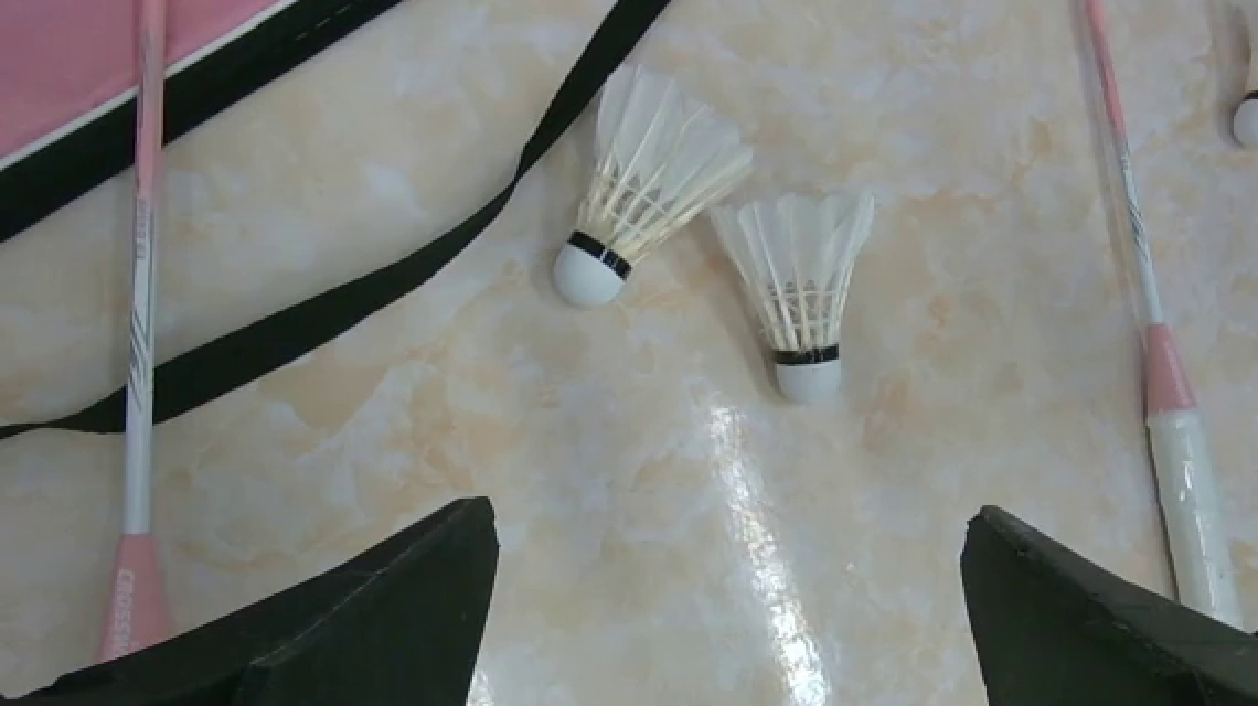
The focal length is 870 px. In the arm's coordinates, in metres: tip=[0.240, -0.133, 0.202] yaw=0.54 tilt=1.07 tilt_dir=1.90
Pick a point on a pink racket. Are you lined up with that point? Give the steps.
Pink racket: at (140, 621)
Going straight down, the gripper lands at: (548, 546)
Gap right in the picture ≈ -0.127 m
Gap up in the picture ≈ -0.024 m
Picture right, in the arm's axes = (cos(yaw), sin(yaw)) = (cos(0.54), sin(0.54)) = (0.858, 0.514)
Picture up, in the arm's axes = (-sin(yaw), cos(yaw)) = (-0.514, 0.858)
Move = gap right × picture right + gap up × picture up = -0.127 × (0.858, 0.514) + (-0.024) × (-0.514, 0.858) = (-0.097, -0.086) m
Target = tip + move = (0.240, -0.133) + (-0.097, -0.086) = (0.143, -0.219) m
Length of the move = √((-0.097)² + (-0.086)²) = 0.130 m
Lined up (within 0.02 m)? 0.130 ≥ 0.02, so no
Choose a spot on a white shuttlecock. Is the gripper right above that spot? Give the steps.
White shuttlecock: at (791, 245)
Going straight down, the gripper lands at: (548, 546)
Gap right in the picture ≈ 0.077 m
Gap up in the picture ≈ 0.110 m
Picture right, in the arm's axes = (cos(yaw), sin(yaw)) = (cos(0.54), sin(0.54)) = (0.858, 0.514)
Picture up, in the arm's axes = (-sin(yaw), cos(yaw)) = (-0.514, 0.858)
Move = gap right × picture right + gap up × picture up = 0.077 × (0.858, 0.514) + 0.110 × (-0.514, 0.858) = (0.010, 0.134) m
Target = tip + move = (0.240, -0.133) + (0.010, 0.134) = (0.250, 0.001) m
Length of the move = √(0.010² + 0.134²) = 0.134 m
Lined up (within 0.02 m)? 0.134 ≥ 0.02, so no
